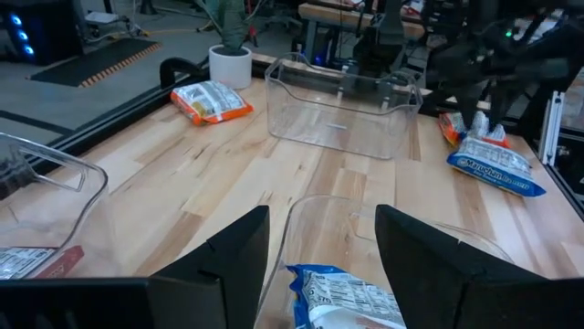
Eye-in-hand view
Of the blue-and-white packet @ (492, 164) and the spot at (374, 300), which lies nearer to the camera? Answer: The spot at (374, 300).
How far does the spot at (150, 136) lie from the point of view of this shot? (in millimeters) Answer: 491 mm.
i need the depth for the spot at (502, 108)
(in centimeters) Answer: 40.5 cm.
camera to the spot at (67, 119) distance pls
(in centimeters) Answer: 211.7 cm.
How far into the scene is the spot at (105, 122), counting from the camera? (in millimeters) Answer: 480 mm.
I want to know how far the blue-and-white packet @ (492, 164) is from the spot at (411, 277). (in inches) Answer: 19.2 in.
